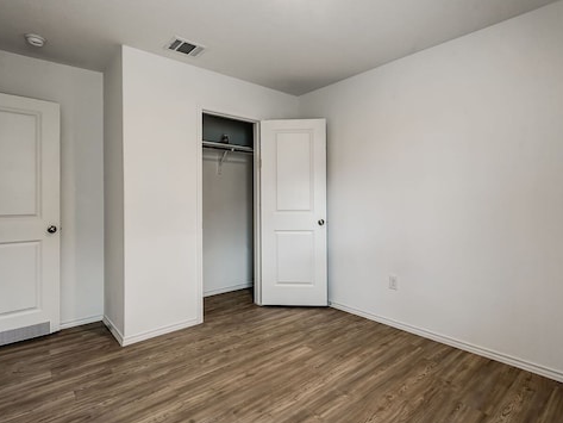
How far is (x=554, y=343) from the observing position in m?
2.12

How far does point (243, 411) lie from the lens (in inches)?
69.2

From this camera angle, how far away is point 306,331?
2810 millimetres

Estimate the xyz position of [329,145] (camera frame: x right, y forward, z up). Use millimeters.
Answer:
(522, 3458, 734)

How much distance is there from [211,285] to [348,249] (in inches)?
68.7

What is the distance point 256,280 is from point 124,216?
5.29 ft

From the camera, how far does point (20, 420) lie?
167cm

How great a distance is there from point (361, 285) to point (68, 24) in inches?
129

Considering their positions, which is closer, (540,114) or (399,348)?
(540,114)

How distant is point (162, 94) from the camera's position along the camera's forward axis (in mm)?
2664

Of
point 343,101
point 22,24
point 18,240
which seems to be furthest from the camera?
point 343,101

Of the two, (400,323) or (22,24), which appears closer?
(22,24)

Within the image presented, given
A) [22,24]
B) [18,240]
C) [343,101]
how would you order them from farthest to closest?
[343,101] → [18,240] → [22,24]

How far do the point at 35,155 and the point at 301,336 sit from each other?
2727 millimetres

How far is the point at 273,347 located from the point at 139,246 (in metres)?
1.36

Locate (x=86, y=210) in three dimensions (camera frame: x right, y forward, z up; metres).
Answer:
(-1.85, 2.90, 0.02)

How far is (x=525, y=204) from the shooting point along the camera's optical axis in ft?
7.18

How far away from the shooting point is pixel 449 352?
2479mm

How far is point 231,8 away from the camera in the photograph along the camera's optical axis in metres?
2.01

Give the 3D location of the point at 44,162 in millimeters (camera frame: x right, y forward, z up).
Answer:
(-2033, 2591, 421)

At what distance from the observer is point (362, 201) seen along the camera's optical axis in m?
3.15

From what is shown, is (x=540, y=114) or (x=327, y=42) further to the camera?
(x=327, y=42)

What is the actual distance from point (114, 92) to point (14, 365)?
87.3 inches
